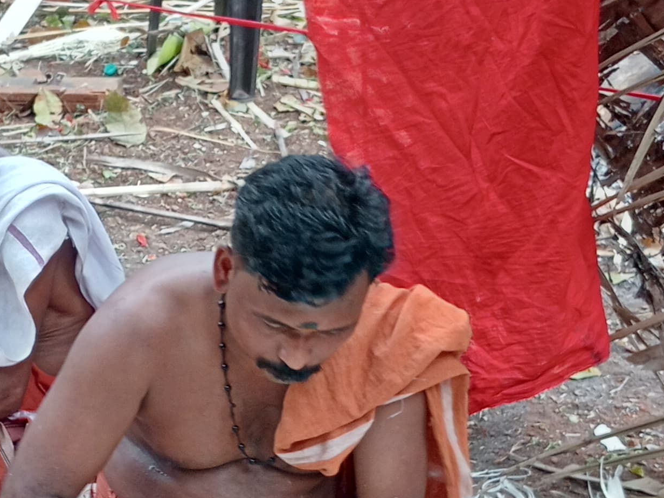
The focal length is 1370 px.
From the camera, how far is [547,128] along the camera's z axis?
8.94 feet

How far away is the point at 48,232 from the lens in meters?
2.74

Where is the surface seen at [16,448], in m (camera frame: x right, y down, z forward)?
(-0.58, 0.37, 2.45)

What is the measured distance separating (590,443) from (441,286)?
716mm

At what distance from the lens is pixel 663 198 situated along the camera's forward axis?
120 inches

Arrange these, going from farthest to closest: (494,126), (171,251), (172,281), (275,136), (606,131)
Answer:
(275,136)
(171,251)
(606,131)
(494,126)
(172,281)

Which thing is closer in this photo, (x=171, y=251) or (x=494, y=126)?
(x=494, y=126)

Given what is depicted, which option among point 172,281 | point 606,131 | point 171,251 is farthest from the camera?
point 171,251

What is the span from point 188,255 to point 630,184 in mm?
1195

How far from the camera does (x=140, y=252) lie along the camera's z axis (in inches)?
182

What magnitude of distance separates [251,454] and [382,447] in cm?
23

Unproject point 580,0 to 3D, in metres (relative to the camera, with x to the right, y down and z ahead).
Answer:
(0.47, -0.47, 2.67)

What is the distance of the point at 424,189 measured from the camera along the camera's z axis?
2.75 metres

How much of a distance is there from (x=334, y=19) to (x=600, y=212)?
845 millimetres

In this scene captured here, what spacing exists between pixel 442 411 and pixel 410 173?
557mm

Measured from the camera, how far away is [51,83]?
5.96 m

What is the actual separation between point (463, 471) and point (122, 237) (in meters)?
2.51

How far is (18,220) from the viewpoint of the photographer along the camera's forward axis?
272 cm

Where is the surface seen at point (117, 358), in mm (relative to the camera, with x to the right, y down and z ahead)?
(-343, 175, 2152)

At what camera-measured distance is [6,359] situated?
2775mm

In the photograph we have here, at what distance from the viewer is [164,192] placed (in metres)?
5.09

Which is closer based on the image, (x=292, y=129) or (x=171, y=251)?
(x=171, y=251)

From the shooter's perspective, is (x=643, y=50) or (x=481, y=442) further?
(x=481, y=442)
